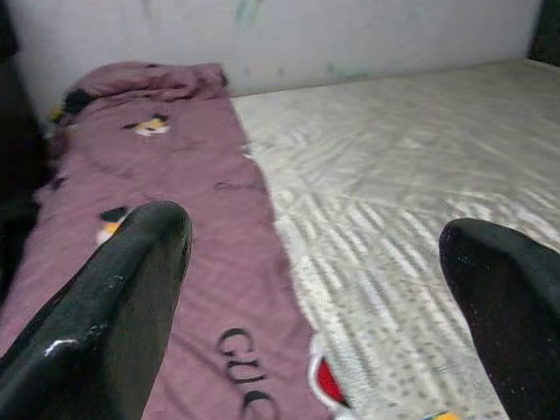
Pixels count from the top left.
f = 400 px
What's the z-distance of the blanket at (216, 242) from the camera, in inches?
Approx. 25.7 in

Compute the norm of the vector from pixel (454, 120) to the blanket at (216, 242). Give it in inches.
Approx. 31.4 in

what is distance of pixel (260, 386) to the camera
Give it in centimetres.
Approx. 43.2 cm

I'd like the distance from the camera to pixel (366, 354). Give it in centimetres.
Approx. 49.3 cm

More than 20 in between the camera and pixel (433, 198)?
Yes

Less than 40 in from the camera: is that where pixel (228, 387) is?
Yes

